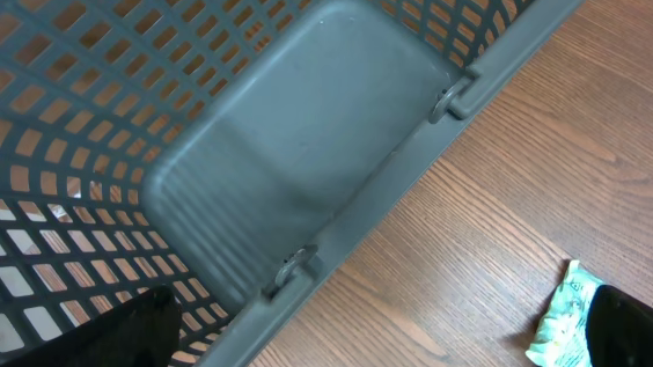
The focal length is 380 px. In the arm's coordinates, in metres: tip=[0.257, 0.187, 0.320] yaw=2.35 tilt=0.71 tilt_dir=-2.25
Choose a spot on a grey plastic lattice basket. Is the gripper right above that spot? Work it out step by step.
Grey plastic lattice basket: at (306, 164)
Going straight down, the gripper lands at: (392, 280)
Error right in the picture ≈ -0.097 m
Error up in the picture ≈ 0.127 m
Picture right, in the arm's axes = (cos(yaw), sin(yaw)) = (cos(2.35), sin(2.35)) = (-0.703, 0.711)
Picture up, in the arm's axes = (-sin(yaw), cos(yaw)) = (-0.711, -0.703)
Move = error right × picture right + error up × picture up = -0.097 × (-0.703, 0.711) + 0.127 × (-0.711, -0.703) = (-0.022, -0.158) m
Goal = tip + move = (0.257, 0.187) + (-0.022, -0.158) = (0.235, 0.029) m
Distance to move = √((-0.022)² + (-0.158)²) = 0.160 m
Lined up (within 0.02 m)? 0.160 ≥ 0.02, so no
